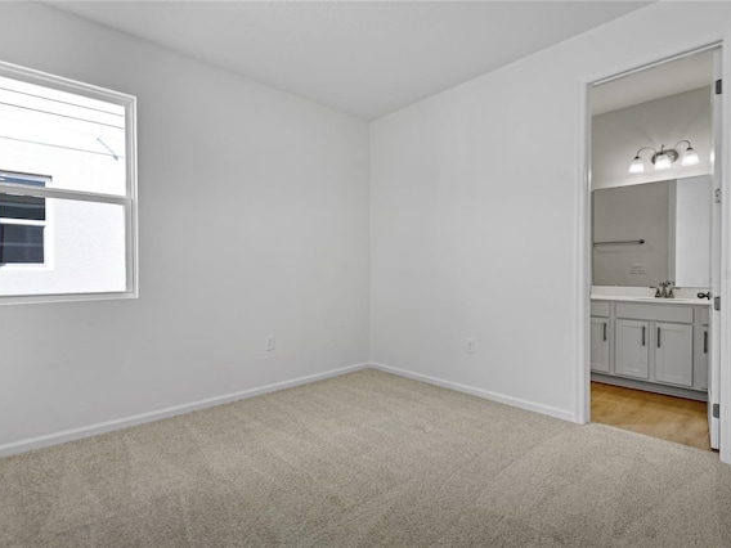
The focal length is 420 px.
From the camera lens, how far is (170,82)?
9.96ft

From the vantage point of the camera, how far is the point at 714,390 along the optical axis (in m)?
2.43

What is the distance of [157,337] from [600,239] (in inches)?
168

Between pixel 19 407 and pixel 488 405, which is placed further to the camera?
pixel 488 405

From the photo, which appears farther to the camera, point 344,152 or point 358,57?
point 344,152

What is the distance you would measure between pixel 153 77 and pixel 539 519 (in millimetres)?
3497

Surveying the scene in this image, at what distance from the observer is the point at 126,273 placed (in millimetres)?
2895

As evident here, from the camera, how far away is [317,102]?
13.1 feet

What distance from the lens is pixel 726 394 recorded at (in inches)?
91.4

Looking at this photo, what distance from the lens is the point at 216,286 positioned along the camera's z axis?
3.31 meters

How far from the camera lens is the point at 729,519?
1840 mm

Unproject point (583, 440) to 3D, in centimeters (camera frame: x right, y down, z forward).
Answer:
(135, 104, 265)

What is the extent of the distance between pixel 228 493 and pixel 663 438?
2.68 meters

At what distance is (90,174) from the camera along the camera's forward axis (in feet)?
9.01

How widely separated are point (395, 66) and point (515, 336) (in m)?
2.31

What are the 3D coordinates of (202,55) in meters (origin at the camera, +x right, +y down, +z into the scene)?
(-1.21, -1.62, 3.12)

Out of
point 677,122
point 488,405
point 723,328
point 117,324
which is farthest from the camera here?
point 677,122

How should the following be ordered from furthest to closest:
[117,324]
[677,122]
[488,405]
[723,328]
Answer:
[677,122] → [488,405] → [117,324] → [723,328]

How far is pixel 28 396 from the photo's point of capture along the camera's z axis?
244cm

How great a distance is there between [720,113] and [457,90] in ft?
6.17

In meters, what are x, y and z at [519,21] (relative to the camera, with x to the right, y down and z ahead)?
(0.98, -1.62, 2.73)

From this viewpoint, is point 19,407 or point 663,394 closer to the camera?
point 19,407

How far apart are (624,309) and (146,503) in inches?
158
